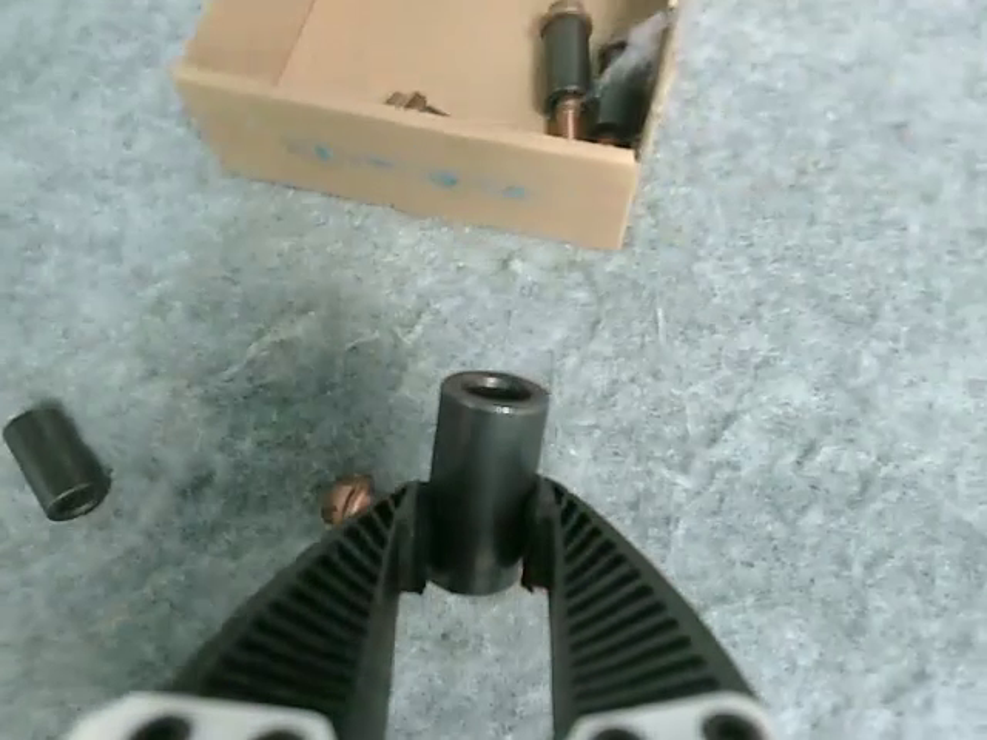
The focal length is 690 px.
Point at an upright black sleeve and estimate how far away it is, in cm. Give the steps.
Pixel: (489, 447)
Endpoints: (470, 593), (497, 372)
Size in the image = √((497 − 470)² + (593 − 372)²) = 223 px
True size ≈ 4.1 cm
Distance from the camera = focal length × true size ÷ size in the image = 690 × 4.1 ÷ 223 = 12.7 cm
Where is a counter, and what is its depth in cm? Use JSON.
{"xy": [802, 387], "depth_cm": 22.5}
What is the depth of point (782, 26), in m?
0.280
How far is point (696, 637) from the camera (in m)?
0.088
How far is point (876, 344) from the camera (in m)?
0.229
